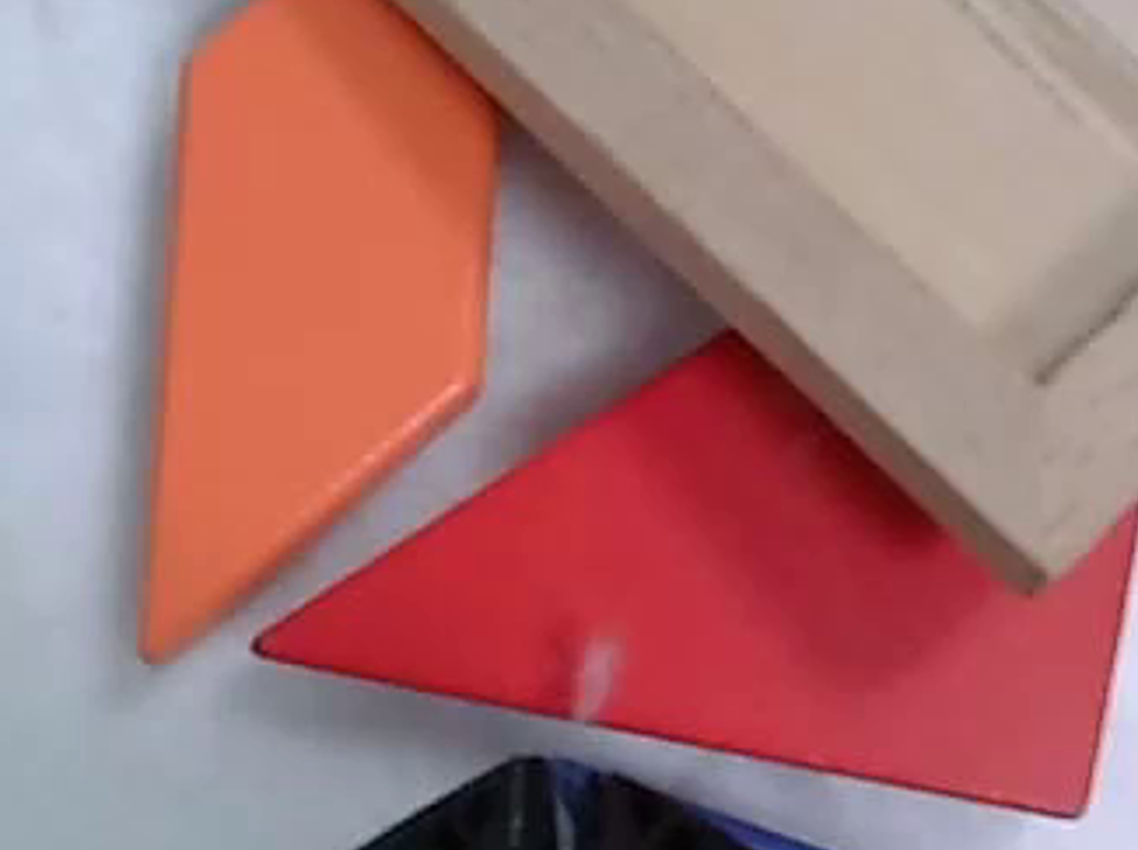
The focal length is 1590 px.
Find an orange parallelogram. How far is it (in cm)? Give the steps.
Location: (323, 285)
Opposite edges: (167, 300), (485, 325)
Span in pixels = sqrt((485 - 167)**2 + (325 - 300)**2) = 319 px
Physical span ~ 2.7 cm
Depth = focal length * physical span / span in pixels = 1590 * 2.7 / 319 = 13.5 cm
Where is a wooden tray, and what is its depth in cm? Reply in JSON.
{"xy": [716, 152], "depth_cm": 12.9}
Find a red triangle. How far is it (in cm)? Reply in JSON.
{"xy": [779, 599], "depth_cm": 13.7}
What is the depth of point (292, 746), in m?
0.142
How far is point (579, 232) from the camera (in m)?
0.151
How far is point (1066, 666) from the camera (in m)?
0.137
